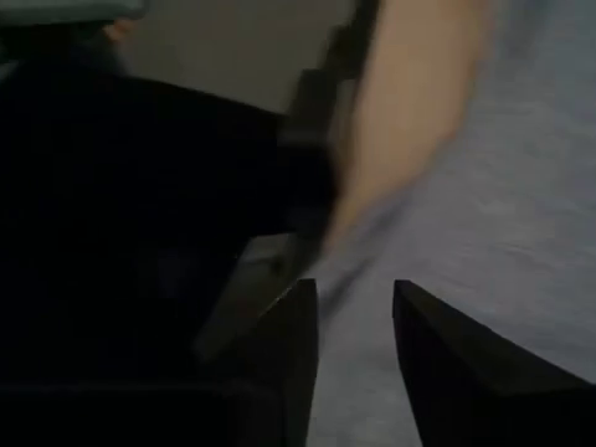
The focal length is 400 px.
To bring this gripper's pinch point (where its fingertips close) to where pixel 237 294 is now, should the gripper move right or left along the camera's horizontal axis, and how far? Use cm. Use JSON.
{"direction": "left", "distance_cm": 4.7}

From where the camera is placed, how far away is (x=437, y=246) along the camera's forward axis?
0.660 feet

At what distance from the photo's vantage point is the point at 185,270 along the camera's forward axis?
0.735 feet

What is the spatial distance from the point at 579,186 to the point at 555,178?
1.2 cm

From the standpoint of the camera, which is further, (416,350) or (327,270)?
(327,270)

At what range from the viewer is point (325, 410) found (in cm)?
17.8

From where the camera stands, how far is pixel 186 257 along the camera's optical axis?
226 mm

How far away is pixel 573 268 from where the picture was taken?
0.618 feet

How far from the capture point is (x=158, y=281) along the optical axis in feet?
0.753

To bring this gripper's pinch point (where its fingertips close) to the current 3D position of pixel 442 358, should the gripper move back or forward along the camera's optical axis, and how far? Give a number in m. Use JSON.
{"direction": "back", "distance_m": 0.038}

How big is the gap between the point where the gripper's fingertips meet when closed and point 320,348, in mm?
90

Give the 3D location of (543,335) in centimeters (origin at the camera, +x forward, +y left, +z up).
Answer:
(17.8, -11.3, -5.2)

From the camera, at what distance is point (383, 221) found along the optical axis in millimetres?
210

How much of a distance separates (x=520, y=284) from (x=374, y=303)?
0.071m

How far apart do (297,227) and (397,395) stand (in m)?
0.095

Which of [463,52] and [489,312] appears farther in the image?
[463,52]

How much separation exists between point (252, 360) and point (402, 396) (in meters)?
0.138

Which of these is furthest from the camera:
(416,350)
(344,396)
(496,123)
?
(496,123)

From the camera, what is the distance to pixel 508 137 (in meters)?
0.220

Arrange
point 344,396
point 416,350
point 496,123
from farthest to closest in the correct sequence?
point 496,123, point 344,396, point 416,350

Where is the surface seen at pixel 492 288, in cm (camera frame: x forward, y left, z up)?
(18.9, -9.4, -3.1)

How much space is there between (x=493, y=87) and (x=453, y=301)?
13.3 centimetres

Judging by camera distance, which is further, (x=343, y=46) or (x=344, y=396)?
(x=343, y=46)

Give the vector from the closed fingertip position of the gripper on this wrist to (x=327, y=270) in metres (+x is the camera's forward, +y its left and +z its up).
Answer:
(0.095, 0.001, -0.005)

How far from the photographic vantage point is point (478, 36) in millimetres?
251

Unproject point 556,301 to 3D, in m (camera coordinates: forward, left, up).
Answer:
(0.183, -0.122, -0.037)
